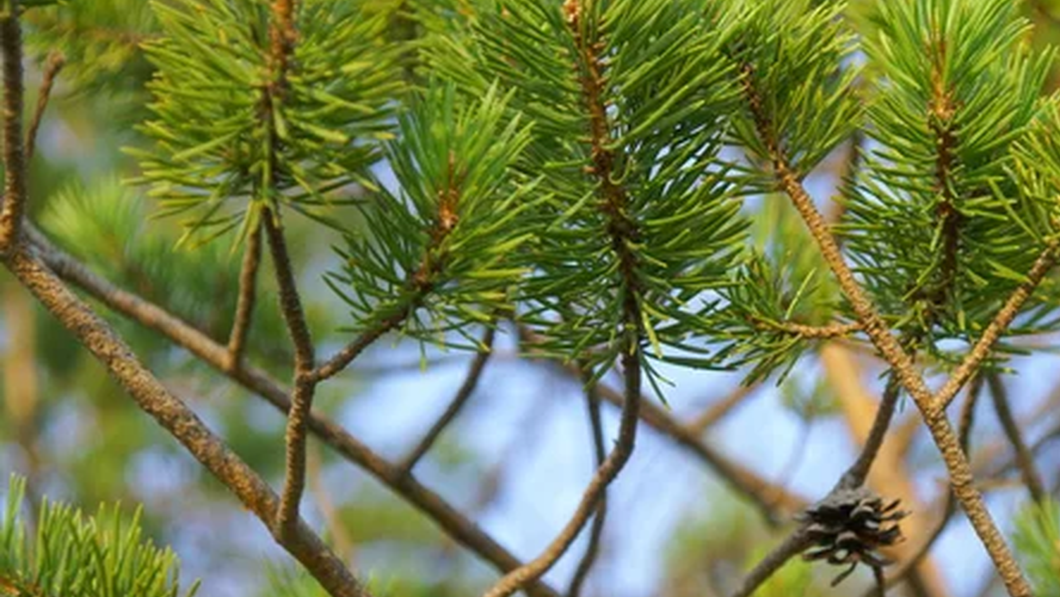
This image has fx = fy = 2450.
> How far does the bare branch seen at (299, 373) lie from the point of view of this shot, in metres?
0.877
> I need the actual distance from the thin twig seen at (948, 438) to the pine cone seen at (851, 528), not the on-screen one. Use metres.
0.101
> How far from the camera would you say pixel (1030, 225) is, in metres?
0.910
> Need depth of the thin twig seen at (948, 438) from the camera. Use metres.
0.890
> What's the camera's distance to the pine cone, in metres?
0.977
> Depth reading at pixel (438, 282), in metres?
0.874
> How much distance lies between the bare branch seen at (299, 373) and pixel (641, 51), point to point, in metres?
0.169
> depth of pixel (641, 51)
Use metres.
0.882
